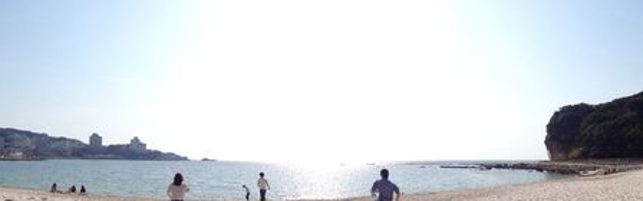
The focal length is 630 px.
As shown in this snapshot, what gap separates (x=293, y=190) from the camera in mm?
70892

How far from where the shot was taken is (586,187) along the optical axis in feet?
103

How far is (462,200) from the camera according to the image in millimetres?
27058

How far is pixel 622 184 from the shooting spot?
31.1m

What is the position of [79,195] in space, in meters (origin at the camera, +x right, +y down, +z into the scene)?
(-12.11, 4.78, 30.11)

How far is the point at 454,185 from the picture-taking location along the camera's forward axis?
241ft

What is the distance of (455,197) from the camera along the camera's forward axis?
98.9ft

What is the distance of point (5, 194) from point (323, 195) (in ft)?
133

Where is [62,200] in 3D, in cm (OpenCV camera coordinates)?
(-907, 349, 2098)

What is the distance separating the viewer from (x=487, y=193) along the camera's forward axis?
109ft

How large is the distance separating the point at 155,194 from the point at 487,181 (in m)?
47.4

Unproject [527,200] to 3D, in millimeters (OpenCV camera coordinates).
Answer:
(7318, 3611, 23509)

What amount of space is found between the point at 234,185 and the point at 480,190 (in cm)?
3849

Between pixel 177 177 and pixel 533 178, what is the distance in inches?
2913

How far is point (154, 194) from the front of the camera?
159 feet

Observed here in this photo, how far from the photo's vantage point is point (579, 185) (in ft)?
110
